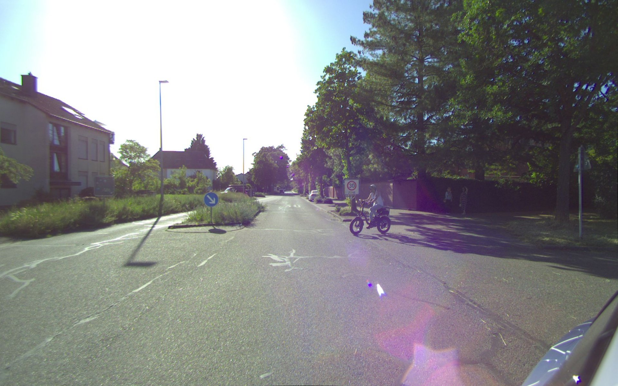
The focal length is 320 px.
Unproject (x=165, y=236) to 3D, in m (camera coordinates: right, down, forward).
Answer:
(-4.21, 1.39, 9.66)

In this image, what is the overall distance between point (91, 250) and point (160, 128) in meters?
15.7

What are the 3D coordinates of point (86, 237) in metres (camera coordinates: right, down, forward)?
(-6.81, 1.46, 9.96)

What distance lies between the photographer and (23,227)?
34.6 feet

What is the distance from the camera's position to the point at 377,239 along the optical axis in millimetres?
9736

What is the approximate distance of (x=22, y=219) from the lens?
10810mm

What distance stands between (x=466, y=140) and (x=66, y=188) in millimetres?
27999

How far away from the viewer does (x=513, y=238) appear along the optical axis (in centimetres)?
1017

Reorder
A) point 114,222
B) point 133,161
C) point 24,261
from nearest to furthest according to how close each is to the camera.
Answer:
point 24,261
point 114,222
point 133,161

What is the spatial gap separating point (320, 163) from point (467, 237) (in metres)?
25.0

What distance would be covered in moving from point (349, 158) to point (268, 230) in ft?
28.8

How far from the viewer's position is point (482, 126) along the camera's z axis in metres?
17.2

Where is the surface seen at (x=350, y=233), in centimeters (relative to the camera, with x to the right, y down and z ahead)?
(157, 146, 1103)

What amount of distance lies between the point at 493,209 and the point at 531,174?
31.9 ft

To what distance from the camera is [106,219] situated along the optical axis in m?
13.4

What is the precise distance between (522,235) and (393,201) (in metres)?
12.2

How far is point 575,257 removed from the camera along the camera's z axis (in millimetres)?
7205

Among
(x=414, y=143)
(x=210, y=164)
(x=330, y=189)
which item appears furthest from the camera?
(x=210, y=164)

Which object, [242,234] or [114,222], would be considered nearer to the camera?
[242,234]

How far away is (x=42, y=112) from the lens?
22164 mm

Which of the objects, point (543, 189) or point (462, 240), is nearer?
point (462, 240)

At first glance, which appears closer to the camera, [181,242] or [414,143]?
[181,242]

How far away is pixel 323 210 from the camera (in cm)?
2279
